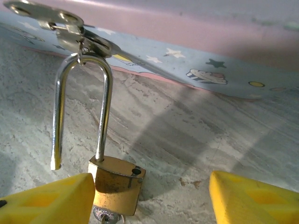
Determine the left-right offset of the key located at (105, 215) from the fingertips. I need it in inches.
1.1 left
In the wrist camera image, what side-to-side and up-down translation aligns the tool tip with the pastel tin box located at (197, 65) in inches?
0.6 right, then 2.3 up
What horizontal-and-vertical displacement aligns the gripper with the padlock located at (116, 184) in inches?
0.7 left, then 0.0 down
